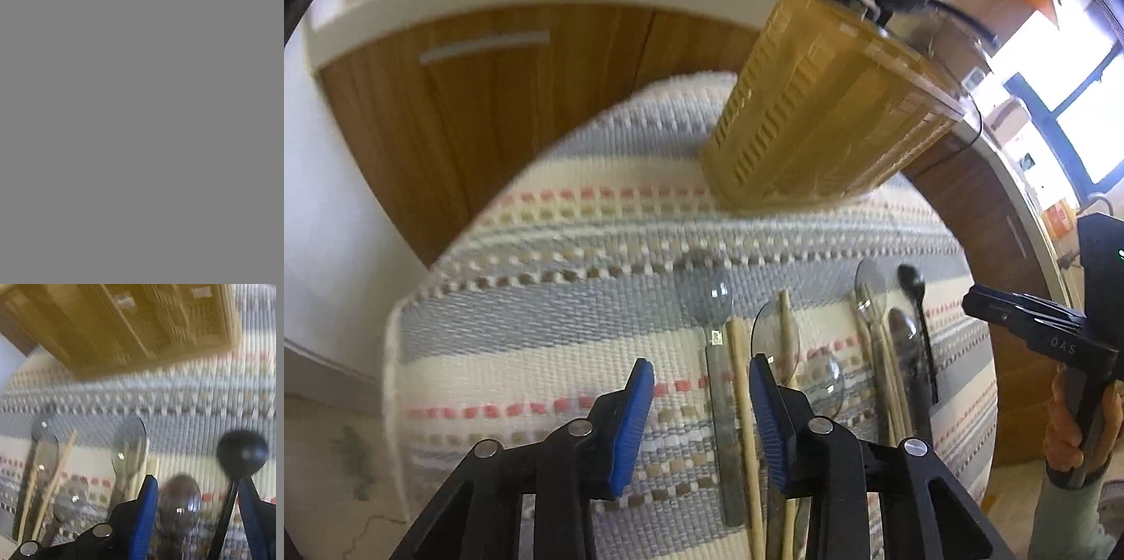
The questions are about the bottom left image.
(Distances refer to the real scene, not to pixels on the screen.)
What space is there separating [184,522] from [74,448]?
12.8 centimetres

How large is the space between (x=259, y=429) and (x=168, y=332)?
0.335 ft

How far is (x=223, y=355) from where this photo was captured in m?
0.207

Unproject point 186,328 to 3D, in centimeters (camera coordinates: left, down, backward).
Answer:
(-3.4, -7.1, -17.9)

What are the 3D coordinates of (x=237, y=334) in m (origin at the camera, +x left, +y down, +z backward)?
(-0.082, -0.076, -0.194)

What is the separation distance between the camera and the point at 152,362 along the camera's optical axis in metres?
0.219

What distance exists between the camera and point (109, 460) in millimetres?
219

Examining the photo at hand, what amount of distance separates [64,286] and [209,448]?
15.6 centimetres

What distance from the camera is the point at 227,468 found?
0.551ft

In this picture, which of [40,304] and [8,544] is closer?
[40,304]

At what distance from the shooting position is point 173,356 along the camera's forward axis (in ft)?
0.688

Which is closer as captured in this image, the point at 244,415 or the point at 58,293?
the point at 58,293

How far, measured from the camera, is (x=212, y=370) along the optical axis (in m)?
0.208

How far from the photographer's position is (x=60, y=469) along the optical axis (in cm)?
24.0

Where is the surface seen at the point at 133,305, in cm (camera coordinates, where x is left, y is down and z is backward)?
(0.6, -7.8, -15.8)

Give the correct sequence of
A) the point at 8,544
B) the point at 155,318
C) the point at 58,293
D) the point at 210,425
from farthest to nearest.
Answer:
1. the point at 8,544
2. the point at 210,425
3. the point at 155,318
4. the point at 58,293

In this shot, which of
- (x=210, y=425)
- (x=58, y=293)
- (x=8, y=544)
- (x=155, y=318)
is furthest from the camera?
(x=8, y=544)

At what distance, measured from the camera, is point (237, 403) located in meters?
0.188

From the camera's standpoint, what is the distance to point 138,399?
0.229 meters

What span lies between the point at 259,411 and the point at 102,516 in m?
0.155

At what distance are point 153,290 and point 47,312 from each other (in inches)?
3.14

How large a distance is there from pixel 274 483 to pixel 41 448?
23.1cm

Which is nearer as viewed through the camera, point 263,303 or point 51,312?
point 51,312
